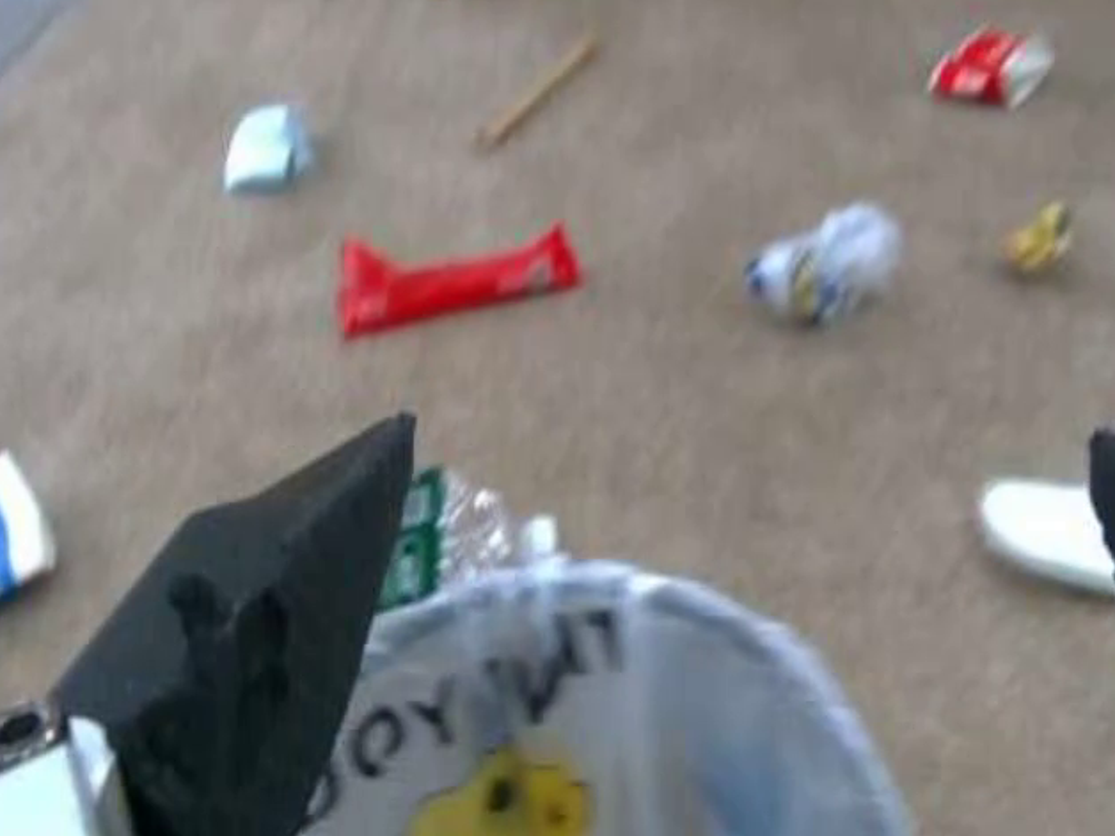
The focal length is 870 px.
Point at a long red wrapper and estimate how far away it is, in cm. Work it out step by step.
Position in the image: (380, 297)
Opposite edges: (340, 290), (567, 238)
Size in the image = √((567 - 340)² + (290 - 238)²) = 233 px
True size ≈ 21.9 cm
Depth = focal length · true size / size in the image = 870 · 21.9 / 233 = 81.8 cm
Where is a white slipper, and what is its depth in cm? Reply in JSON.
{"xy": [1037, 524], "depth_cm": 65.3}
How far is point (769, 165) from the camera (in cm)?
100.3
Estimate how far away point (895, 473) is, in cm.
72.0
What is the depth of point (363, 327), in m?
0.824
